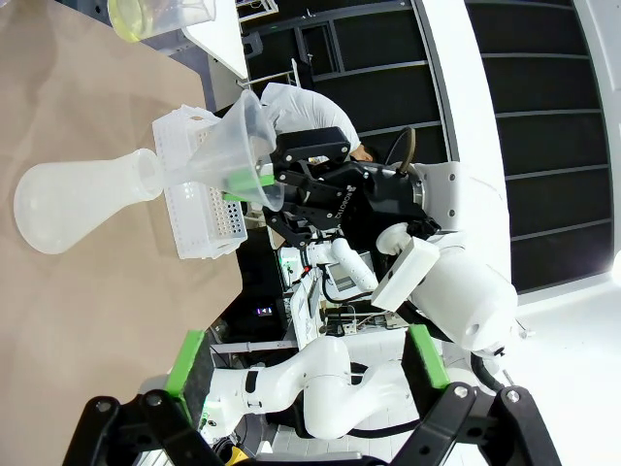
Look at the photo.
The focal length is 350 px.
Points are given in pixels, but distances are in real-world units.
Query: How distant is the spot at <183, 209> from the spot at <591, 307>? Answer in a sentence.
Result: I'd say 201.4 in.
Query: I'd like to know the distance between the spot at <98, 115> and the spot at <309, 233>. Tell me briefly.
Result: 14.5 in
Query: Give the depth of the spot at <183, 209> relative to the camera. Tell me briefly.
Result: Close to 23.9 in.
Query: I want to know how far the spot at <309, 233> is from the camera. Tell me briefly.
Result: 13.8 in, roughly.
